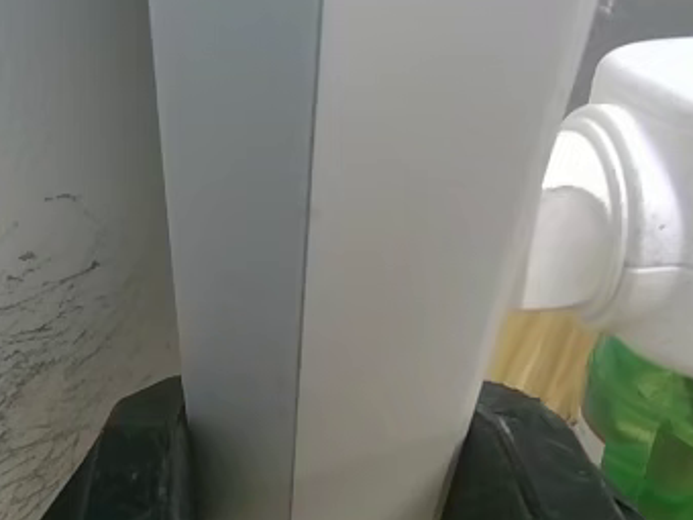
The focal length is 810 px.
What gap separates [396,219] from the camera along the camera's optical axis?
0.213 ft

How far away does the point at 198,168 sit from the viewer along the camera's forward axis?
64 millimetres

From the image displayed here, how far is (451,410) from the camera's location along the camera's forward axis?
7.6 cm

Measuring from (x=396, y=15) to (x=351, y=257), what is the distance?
0.019m

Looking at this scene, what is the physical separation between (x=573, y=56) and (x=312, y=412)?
0.036 metres

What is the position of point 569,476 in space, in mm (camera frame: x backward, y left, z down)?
(-71, -19, 18)

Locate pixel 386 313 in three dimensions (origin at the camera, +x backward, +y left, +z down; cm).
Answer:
(-6.9, -0.3, 0.5)

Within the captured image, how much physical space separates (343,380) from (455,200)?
0.74 inches

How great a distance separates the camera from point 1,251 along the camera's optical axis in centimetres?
10.5

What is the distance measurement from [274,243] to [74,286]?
0.227 ft

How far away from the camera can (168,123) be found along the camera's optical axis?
0.205 feet

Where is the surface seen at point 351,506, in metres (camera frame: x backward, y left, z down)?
(-0.082, 0.000, 0.025)

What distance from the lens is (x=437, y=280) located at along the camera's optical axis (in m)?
0.068

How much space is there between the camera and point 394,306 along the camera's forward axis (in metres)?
0.069

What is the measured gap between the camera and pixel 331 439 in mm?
76

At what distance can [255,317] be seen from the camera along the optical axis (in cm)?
6.9

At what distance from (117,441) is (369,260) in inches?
1.17

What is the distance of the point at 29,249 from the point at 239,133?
0.061 m
